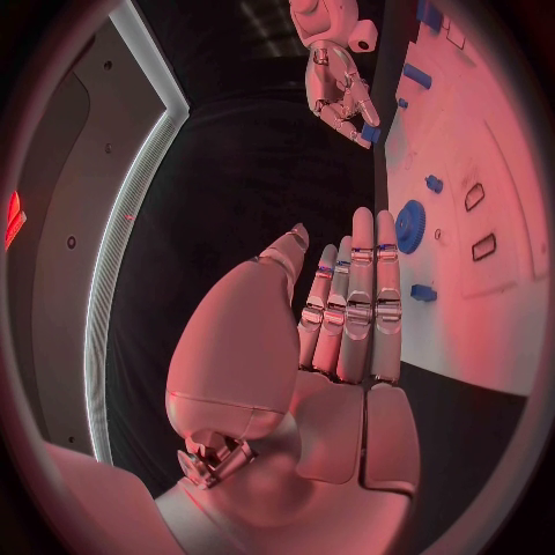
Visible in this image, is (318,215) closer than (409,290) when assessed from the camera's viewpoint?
No

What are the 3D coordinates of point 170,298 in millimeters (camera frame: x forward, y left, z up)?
(743, 613, -92)

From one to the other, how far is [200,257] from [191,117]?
1.264m

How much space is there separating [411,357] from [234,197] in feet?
2.717

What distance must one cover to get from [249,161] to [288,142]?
229 mm

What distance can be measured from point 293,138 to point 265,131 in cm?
18.7

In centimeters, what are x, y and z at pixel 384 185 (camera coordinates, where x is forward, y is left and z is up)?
(27.9, -23.1, 16.5)

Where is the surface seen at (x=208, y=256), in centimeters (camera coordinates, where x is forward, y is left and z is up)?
(72.4, 35.5, 8.7)

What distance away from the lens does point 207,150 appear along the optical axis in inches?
33.90

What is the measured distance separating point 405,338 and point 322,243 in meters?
0.485

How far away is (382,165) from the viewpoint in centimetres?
29.6

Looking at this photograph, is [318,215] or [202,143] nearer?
[318,215]

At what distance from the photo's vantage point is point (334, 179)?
0.642m

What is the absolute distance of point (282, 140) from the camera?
735mm

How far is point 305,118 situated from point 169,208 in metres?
0.982

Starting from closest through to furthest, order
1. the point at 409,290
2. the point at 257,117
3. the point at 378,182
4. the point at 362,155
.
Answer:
the point at 409,290 < the point at 378,182 < the point at 362,155 < the point at 257,117

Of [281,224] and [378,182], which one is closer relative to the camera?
[378,182]

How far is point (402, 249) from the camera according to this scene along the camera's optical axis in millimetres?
187

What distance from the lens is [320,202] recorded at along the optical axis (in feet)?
2.098

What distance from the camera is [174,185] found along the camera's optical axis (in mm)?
888

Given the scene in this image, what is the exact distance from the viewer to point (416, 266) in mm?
158

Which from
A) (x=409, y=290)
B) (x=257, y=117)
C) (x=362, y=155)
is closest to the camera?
(x=409, y=290)

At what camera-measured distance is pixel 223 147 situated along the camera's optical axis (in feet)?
2.716
